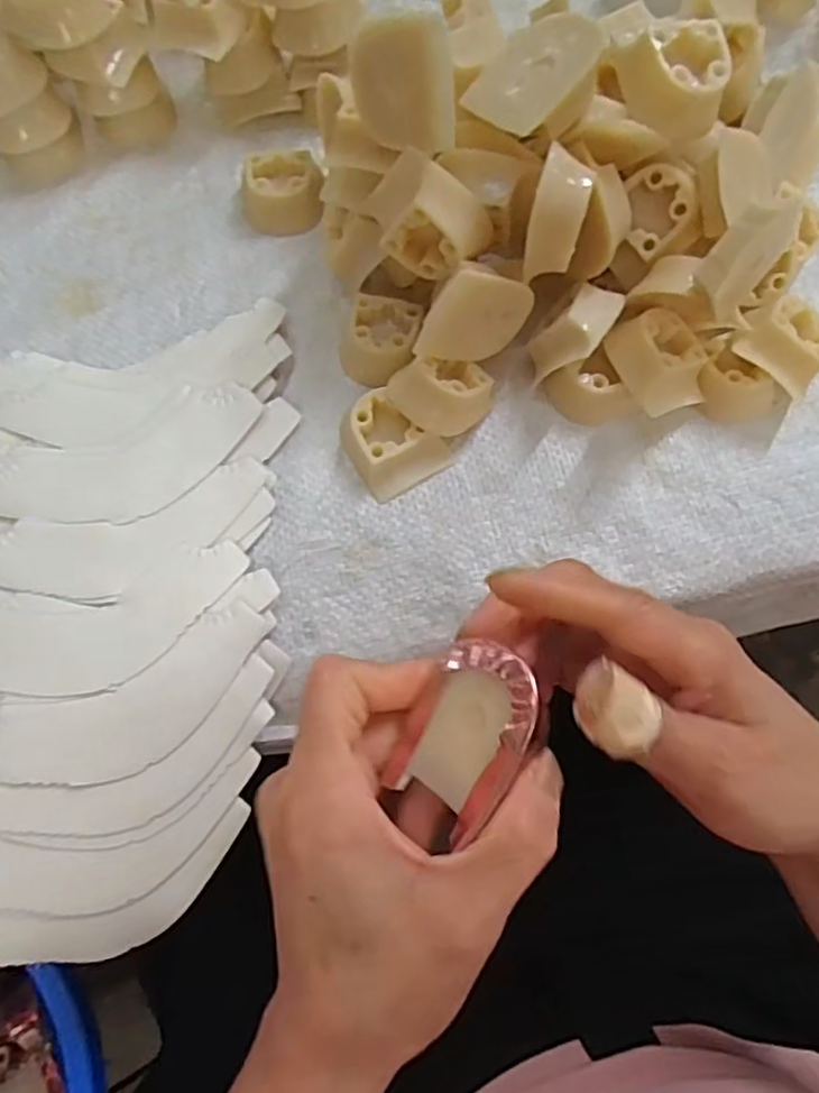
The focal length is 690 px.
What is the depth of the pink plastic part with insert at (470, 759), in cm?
20.0
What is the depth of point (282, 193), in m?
0.320
